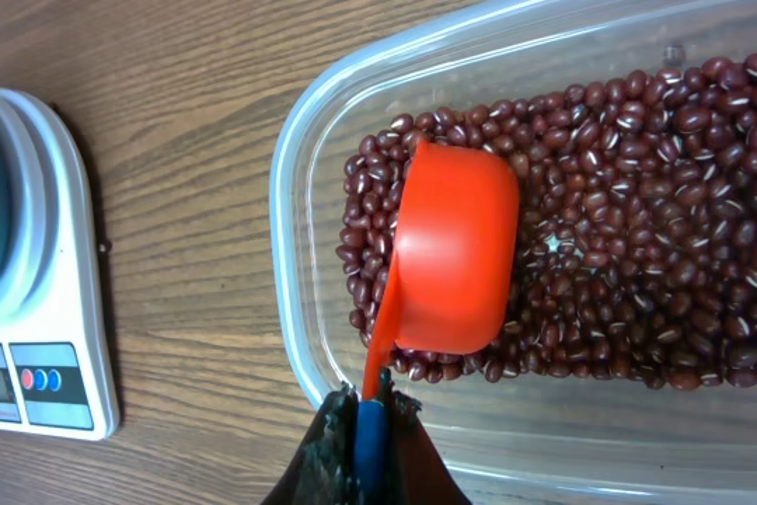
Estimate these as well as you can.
[request] Is the white scale at (24,338) less than 10 centimetres away from the gripper tips or not? Return a boolean.
[reply] False
[request] Is the orange scoop at (454,236) less than 2.4 centimetres away from the gripper tips or not? Return a boolean.
[reply] False
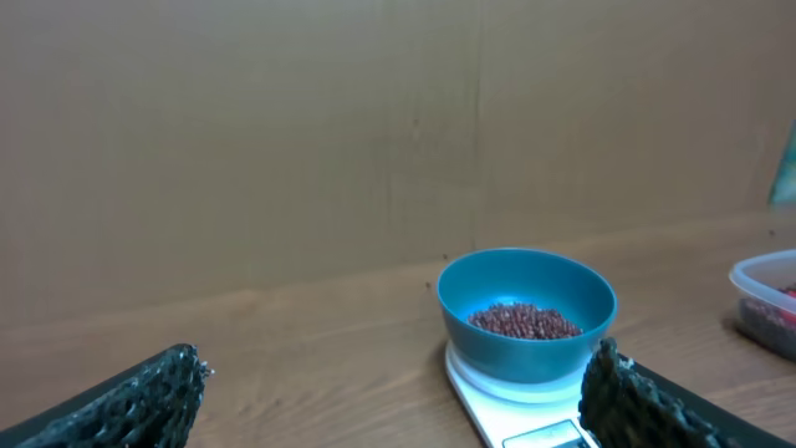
[request] Is the blue bowl at (495,275) less than 60 centimetres away from the gripper tips or not? Return a boolean.
[reply] True
[request] Is the white scale at (524,415) less than 40 centimetres away from the gripper tips or not? Return a boolean.
[reply] True
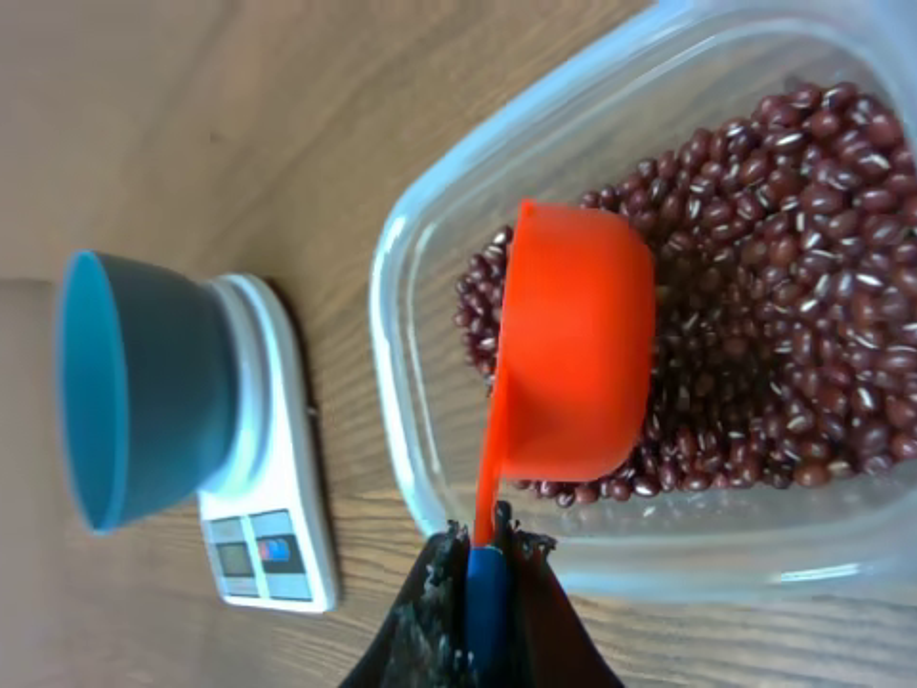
[request] Is the blue bowl at (144,337) less than 12 centimetres away from the gripper tips or not? Return a boolean.
[reply] False
[request] Is the white scale at (262,503) less than 40 centimetres away from the gripper tips or not? Return a boolean.
[reply] True
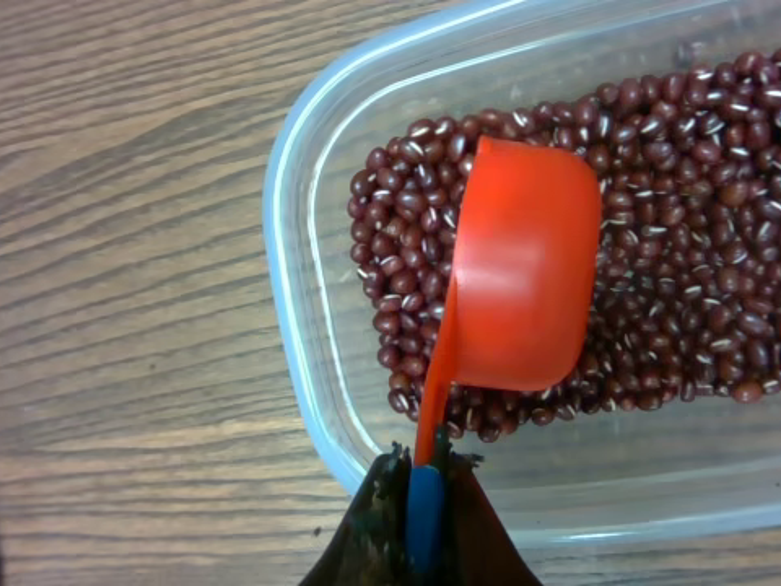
[request] Is the orange scoop at (511,336) less than 6 centimetres away from the gripper tips or not? Return a boolean.
[reply] True
